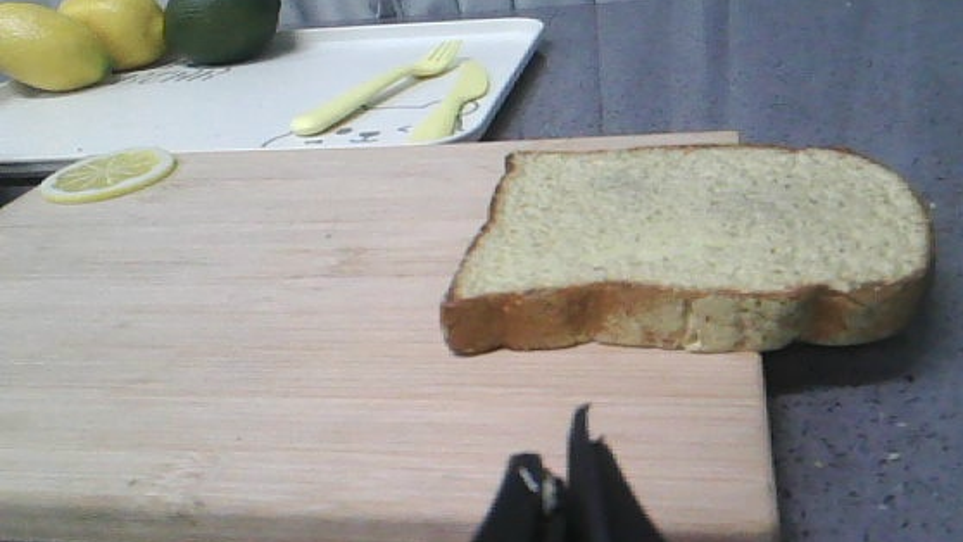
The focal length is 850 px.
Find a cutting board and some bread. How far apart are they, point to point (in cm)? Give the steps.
Cutting board: pixel (261, 373), depth ≈ 25.1 cm
Bread: pixel (691, 242), depth ≈ 25.7 cm
Difference across the image ≈ 13.3 cm
Depth difference = 25.7 − 25.1 = 0.6 cm
Straight-line distance = √(difference across the image² + depth difference²) = √(13.3² + 0.6²) = 13.3 cm
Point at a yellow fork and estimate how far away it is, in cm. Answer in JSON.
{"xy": [377, 85], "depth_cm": 51.9}
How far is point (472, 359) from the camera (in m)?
0.25
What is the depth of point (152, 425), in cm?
23.4
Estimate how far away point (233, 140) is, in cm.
48.3
